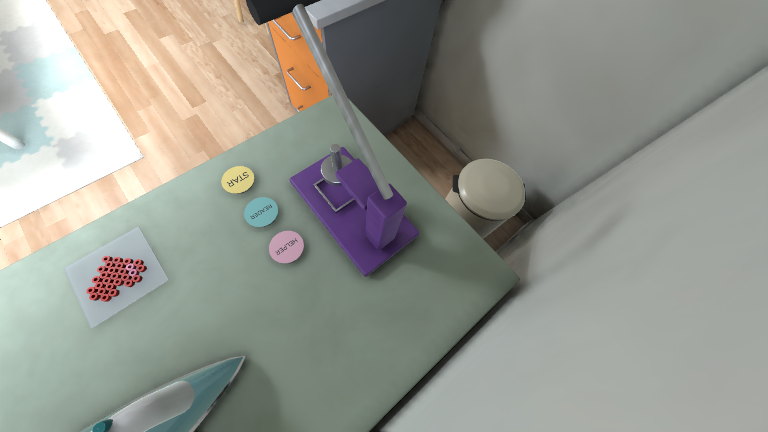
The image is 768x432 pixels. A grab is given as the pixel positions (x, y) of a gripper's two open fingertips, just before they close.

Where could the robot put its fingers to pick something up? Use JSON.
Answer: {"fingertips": [[219, 192], [257, 169]]}

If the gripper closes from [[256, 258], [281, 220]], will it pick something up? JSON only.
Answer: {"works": false, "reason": "slips"}

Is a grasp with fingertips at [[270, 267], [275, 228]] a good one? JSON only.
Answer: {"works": false, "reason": "slips"}

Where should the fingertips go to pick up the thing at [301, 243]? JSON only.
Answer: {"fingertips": [[267, 262], [306, 233]]}

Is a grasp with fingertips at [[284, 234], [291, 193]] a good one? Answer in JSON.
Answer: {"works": false, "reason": "misses"}

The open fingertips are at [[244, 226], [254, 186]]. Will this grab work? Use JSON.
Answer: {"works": false, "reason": "slips"}

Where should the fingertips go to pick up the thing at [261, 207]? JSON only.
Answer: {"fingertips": [[242, 226], [281, 200]]}

